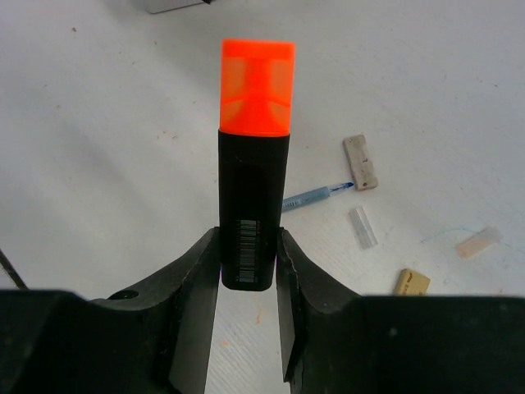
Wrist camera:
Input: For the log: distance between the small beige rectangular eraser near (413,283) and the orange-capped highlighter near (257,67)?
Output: 24.2 cm
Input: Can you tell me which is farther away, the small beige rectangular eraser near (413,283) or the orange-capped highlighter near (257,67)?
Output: The small beige rectangular eraser
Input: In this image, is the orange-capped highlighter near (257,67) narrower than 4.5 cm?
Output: Yes
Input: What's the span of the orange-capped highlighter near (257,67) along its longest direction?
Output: 10.2 cm
